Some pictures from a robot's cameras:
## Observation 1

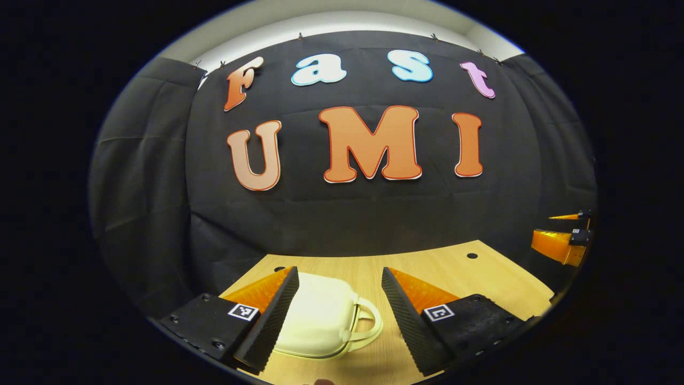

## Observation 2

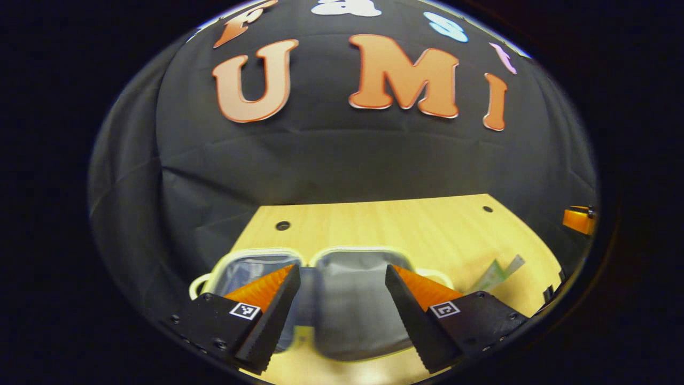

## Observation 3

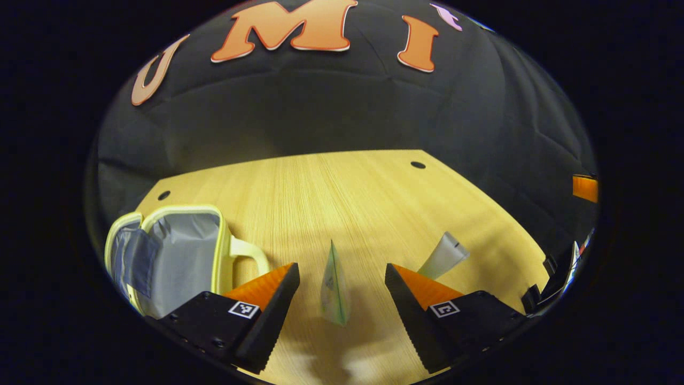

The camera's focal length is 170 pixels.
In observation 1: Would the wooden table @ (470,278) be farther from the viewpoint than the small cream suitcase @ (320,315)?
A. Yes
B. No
A. Yes

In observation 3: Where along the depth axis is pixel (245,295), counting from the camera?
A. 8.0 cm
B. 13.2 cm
A. 8.0 cm

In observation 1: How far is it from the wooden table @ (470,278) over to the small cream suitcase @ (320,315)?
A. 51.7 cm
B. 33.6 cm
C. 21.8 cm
A. 51.7 cm

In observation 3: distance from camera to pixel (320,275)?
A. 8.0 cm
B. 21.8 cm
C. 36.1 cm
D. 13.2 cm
B. 21.8 cm

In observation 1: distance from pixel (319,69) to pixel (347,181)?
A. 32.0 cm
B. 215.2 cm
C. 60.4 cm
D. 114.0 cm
C. 60.4 cm

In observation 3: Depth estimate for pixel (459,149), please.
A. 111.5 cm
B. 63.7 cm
B. 63.7 cm

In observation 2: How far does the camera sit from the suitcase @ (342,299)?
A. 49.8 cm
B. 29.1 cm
B. 29.1 cm

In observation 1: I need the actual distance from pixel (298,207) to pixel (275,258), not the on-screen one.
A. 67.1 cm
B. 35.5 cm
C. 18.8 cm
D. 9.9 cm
B. 35.5 cm

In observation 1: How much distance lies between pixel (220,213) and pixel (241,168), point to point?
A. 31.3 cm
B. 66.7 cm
A. 31.3 cm

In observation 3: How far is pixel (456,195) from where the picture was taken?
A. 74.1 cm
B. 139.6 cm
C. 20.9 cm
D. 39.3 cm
D. 39.3 cm

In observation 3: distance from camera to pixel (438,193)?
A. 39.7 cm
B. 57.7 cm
A. 39.7 cm

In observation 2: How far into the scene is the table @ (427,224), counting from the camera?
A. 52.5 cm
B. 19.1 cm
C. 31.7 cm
A. 52.5 cm

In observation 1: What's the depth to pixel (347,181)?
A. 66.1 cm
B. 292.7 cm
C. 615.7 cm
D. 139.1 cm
A. 66.1 cm

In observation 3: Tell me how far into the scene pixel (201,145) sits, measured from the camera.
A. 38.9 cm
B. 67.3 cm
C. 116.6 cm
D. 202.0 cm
A. 38.9 cm

